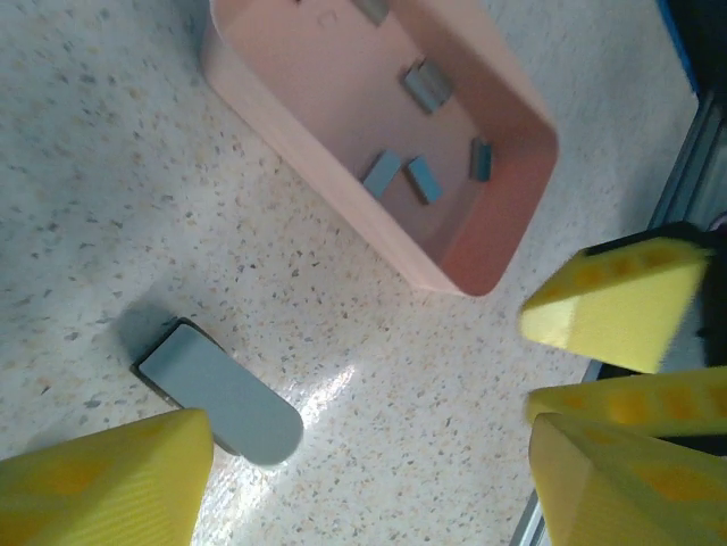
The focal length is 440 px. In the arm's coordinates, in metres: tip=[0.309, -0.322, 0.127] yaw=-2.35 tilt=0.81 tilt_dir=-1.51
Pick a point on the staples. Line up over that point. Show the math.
Staples: pixel (383, 173)
Where the gripper would land: (246, 386)
Gap right in the image ~ 0.083 m
Gap up in the image ~ 0.100 m
Image right, in the arm's axes = (cos(yaw), sin(yaw)) = (cos(-2.35), sin(-2.35)) = (-0.703, -0.711)
Image up, in the arm's axes = (-sin(yaw), cos(yaw)) = (0.711, -0.703)
Move = gap right * image right + gap up * image up = 0.083 * (-0.703, -0.711) + 0.100 * (0.711, -0.703) = (0.013, -0.129) m
Target = tip + move = (0.309, -0.322) + (0.013, -0.129) = (0.322, -0.451) m
Distance to move = sqrt(0.013**2 + (-0.129)**2) = 0.130 m
Lined up before moving (within 0.02 m)? 0.130 >= 0.02, so no
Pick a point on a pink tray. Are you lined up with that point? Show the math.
Pink tray: pixel (307, 159)
Where the gripper would land: (246, 386)
Gap right in the image ~ 0.029 m
Gap up in the image ~ 0.092 m
Image right, in the arm's axes = (cos(yaw), sin(yaw)) = (cos(-2.35), sin(-2.35)) = (-0.703, -0.711)
Image up, in the arm's axes = (-sin(yaw), cos(yaw)) = (0.711, -0.703)
Move = gap right * image right + gap up * image up = 0.029 * (-0.703, -0.711) + 0.092 * (0.711, -0.703) = (0.045, -0.085) m
Target = tip + move = (0.309, -0.322) + (0.045, -0.085) = (0.354, -0.407) m
Distance to move = sqrt(0.045**2 + (-0.085)**2) = 0.096 m
Lined up (within 0.02 m)? 0.096 >= 0.02, so no
